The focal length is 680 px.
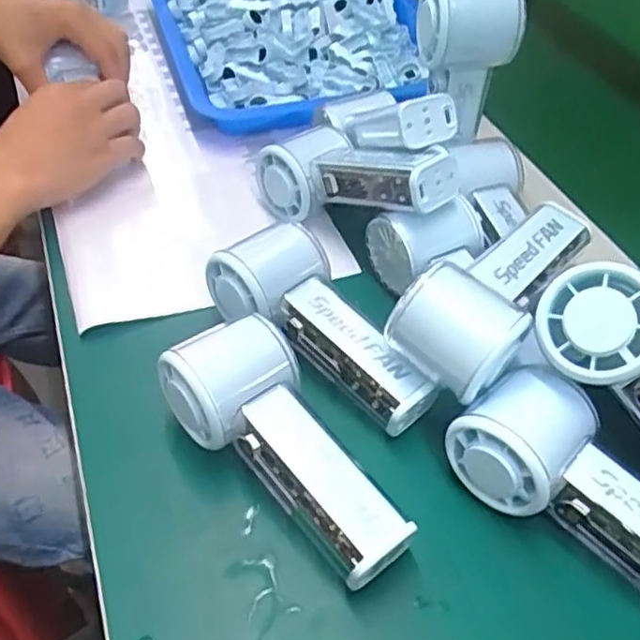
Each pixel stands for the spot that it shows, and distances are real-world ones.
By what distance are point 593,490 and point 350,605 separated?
4.97 inches

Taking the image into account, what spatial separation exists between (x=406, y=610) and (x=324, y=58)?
19.08 inches

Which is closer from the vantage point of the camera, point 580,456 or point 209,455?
point 580,456

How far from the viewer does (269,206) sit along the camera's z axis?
0.511 metres

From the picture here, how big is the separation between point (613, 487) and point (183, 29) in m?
0.552

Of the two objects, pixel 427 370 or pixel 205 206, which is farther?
pixel 205 206

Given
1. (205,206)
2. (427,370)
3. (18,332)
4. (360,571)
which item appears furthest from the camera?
(18,332)

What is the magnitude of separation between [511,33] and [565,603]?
1.130 ft

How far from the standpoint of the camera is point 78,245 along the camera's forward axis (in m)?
0.511

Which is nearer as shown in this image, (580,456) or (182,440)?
(580,456)

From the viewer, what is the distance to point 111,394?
41.0 centimetres

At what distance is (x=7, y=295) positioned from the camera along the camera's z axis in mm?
768

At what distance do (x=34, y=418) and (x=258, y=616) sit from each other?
349 mm

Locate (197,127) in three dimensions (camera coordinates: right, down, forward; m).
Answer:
(-0.103, -0.161, 0.573)

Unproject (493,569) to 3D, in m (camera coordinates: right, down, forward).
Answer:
(0.085, 0.122, 0.335)

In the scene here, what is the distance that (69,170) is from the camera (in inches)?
19.07

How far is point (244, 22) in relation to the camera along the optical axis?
25.16 inches

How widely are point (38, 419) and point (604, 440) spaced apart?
453 millimetres

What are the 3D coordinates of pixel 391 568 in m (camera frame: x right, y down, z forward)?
(0.034, 0.120, 0.329)

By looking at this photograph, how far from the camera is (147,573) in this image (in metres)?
0.333

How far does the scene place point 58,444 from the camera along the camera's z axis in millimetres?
573

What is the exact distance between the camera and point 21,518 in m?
0.543

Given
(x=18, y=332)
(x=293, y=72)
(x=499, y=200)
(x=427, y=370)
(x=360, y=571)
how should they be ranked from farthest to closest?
(x=18, y=332)
(x=293, y=72)
(x=499, y=200)
(x=427, y=370)
(x=360, y=571)
